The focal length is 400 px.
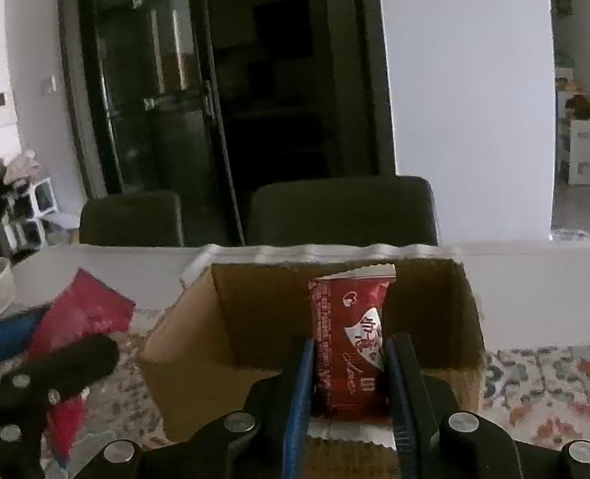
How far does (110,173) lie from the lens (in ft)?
6.37

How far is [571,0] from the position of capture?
8.714ft

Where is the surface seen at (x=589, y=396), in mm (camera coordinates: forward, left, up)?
(301, -287, -161)

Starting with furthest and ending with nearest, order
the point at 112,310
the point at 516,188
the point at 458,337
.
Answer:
the point at 516,188 → the point at 458,337 → the point at 112,310

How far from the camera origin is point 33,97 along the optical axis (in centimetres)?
181.2

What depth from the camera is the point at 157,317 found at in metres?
0.61

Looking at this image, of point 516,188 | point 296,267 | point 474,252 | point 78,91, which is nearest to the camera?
point 296,267

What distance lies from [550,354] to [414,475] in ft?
1.35

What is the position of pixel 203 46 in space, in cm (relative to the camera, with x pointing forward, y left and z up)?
(153.4, 40.3, 80.1)

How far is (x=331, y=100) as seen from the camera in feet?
5.11

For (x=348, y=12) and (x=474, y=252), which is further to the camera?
(x=348, y=12)

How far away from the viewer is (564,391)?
1.050ft

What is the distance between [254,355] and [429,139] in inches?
45.10

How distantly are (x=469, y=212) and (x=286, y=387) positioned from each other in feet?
4.75

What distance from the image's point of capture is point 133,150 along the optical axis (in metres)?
1.88

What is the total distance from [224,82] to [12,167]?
4.316ft

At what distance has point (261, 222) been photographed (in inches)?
31.86

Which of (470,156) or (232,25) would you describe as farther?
(232,25)

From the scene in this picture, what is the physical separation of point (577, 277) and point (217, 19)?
160.6 cm

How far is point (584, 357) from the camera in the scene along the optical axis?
0.35m

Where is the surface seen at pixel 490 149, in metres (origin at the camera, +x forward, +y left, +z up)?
(1.270, -0.678, 0.318)

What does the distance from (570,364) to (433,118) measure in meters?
1.11

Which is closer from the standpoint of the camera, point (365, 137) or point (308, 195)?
point (308, 195)
